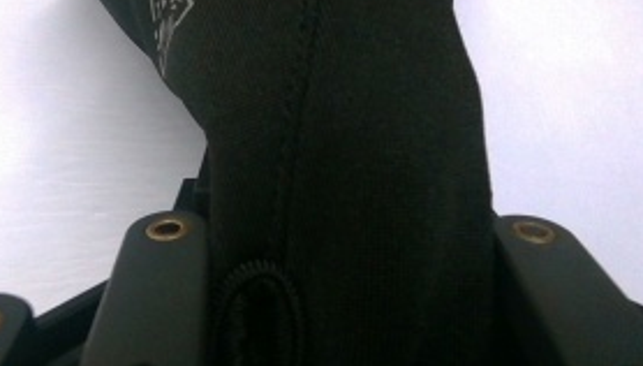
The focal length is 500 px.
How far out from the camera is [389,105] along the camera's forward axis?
0.074 m

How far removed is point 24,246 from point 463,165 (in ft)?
0.341

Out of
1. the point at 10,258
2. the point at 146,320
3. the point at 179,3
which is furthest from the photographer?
the point at 10,258

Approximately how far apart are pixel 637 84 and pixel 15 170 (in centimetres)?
16.9

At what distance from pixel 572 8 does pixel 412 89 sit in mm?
102

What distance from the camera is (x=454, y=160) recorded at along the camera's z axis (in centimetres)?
7.6

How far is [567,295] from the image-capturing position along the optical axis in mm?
68

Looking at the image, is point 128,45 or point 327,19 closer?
point 327,19

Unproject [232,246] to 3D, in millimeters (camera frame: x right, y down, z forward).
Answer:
(-13, 9, 73)

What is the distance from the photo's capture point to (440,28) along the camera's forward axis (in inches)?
3.10

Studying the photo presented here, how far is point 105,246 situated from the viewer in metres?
0.120

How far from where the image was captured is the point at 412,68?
0.248ft

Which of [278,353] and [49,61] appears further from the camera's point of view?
[49,61]

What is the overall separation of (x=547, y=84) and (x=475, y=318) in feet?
0.298

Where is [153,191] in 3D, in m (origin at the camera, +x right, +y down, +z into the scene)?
(-0.042, 0.002, 0.125)

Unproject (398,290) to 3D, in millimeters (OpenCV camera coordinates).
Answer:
(11, 15, 71)

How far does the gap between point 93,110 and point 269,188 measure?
80 millimetres

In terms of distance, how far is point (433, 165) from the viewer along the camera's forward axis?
74 mm

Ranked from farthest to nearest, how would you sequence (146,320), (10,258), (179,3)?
1. (10,258)
2. (179,3)
3. (146,320)

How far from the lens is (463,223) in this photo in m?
0.075

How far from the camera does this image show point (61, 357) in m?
0.067

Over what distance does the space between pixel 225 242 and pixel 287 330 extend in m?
0.015

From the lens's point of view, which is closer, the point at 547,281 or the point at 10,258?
the point at 547,281
